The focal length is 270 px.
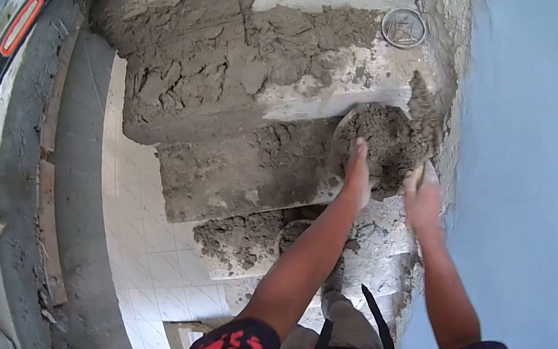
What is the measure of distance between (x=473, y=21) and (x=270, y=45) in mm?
471

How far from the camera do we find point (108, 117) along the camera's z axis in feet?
10.735

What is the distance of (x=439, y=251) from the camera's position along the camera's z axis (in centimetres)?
38.1

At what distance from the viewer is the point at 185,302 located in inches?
124.29

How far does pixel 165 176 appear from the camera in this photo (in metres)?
0.897

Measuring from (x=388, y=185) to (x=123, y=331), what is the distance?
77.1 centimetres

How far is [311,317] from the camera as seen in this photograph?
4.461 feet

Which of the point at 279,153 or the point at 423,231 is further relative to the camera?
the point at 279,153

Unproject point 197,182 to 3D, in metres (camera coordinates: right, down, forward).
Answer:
(-0.275, 0.026, 0.879)

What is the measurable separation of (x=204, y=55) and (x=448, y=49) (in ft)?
2.027

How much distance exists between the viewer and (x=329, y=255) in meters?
0.395

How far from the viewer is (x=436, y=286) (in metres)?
0.357

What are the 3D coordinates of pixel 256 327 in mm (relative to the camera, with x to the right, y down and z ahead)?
(-30, 164, 256)

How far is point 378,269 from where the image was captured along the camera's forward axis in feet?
3.949

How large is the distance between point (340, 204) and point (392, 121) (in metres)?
0.317

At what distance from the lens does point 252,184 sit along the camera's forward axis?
862mm

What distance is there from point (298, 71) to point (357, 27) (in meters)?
0.225

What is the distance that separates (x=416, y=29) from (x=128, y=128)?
0.850m

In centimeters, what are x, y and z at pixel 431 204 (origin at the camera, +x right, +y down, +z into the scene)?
(26.4, 5.2, 41.1)
